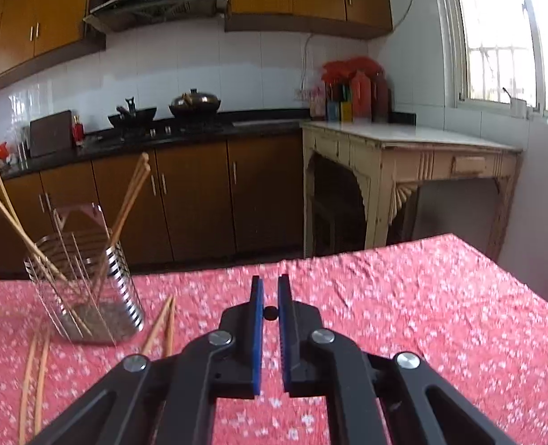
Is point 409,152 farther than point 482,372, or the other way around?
point 409,152

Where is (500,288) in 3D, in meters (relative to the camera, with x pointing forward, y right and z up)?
(0.349, 0.395, -0.118)

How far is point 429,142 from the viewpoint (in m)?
0.668

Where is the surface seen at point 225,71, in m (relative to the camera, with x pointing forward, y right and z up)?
(1.652, -0.328, 1.028)

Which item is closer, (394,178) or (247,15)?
(394,178)

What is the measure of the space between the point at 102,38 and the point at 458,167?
83.88 inches

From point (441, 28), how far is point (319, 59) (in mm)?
943

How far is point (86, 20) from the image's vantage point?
983 millimetres

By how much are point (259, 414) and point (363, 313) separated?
0.198 m

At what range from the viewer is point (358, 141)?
0.756 meters

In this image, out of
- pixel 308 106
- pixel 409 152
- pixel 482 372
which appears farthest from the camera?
pixel 308 106

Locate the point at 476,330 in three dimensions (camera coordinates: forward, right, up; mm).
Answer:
(281, 278, -150)

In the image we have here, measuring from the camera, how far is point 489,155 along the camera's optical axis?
2.406 feet

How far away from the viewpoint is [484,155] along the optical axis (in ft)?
2.391

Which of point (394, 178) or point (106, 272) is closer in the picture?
point (106, 272)

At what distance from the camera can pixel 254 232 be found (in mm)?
1559

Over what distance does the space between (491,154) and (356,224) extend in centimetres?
63.8

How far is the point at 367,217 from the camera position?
0.791m

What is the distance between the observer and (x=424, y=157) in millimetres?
691

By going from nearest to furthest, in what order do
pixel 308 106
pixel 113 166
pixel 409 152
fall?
1. pixel 409 152
2. pixel 113 166
3. pixel 308 106

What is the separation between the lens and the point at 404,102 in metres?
1.540

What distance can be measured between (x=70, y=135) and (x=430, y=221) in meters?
2.497

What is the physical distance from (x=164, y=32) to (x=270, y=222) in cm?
148.5
